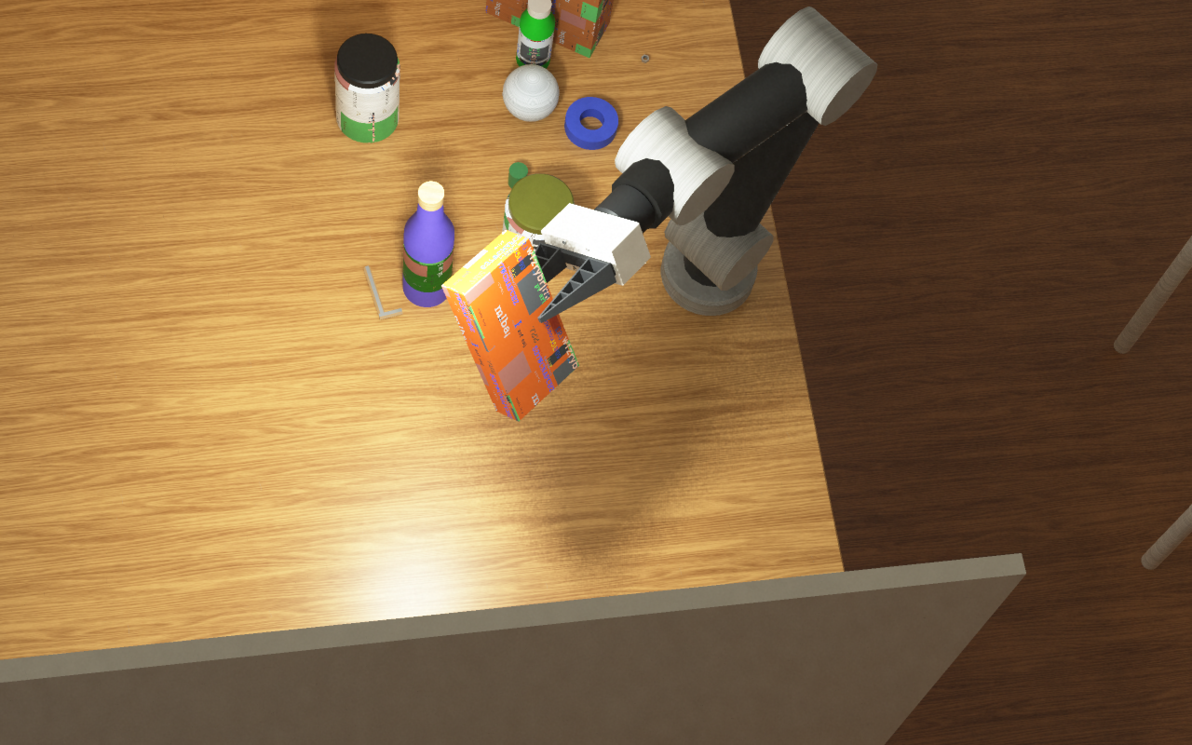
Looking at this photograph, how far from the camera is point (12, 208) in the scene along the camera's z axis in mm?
2585

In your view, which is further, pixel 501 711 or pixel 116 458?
pixel 116 458

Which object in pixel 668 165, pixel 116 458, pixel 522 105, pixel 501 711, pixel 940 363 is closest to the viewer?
pixel 501 711

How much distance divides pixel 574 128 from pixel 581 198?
0.095m

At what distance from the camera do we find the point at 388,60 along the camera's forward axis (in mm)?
2563

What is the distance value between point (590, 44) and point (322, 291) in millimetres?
492

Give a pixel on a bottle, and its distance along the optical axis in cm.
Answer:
(427, 249), 245.0 cm

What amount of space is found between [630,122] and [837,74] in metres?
0.491

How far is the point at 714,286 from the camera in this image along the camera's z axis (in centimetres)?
259.1

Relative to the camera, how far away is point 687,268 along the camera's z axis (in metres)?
2.590

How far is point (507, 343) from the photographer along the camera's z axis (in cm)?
216.6

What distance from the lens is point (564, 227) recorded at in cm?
225.2

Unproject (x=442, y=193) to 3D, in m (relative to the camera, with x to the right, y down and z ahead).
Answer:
(-0.175, -0.205, 2.386)

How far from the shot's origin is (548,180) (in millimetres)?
2558

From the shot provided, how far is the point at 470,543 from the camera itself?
2.454m

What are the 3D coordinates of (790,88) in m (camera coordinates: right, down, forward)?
(0.214, -0.313, 2.299)

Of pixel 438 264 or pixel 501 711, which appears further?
pixel 438 264

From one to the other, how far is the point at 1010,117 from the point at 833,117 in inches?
54.71
